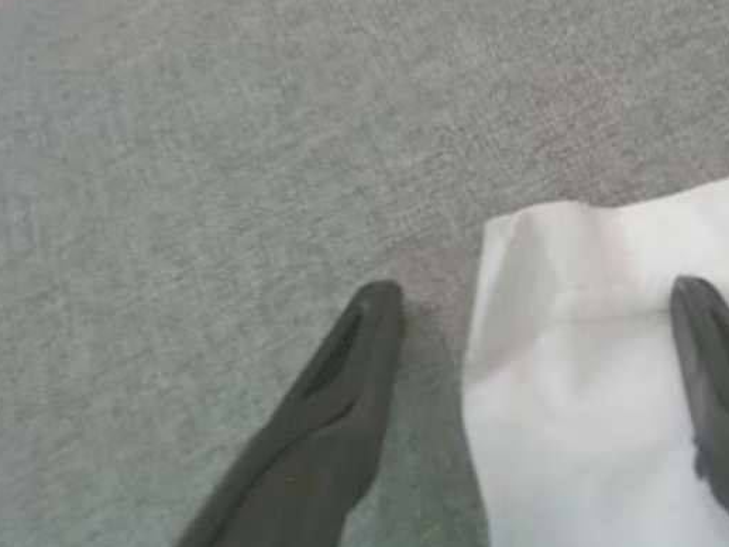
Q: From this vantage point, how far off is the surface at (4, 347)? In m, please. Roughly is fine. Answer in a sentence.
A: The estimated depth of the surface at (4, 347) from the camera is 0.14 meters.
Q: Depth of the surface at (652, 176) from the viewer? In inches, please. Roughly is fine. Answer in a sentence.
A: From where the picture was taken, the surface at (652, 176) is about 4 inches away.
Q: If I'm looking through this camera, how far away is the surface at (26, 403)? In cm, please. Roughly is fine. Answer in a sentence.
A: The camera is separated from the surface at (26, 403) by 13 centimeters.
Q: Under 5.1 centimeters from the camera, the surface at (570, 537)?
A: No
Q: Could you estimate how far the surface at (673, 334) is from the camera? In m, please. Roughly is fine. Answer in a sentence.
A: The surface at (673, 334) is at a depth of 0.09 meters.
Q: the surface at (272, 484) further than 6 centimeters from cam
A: Yes
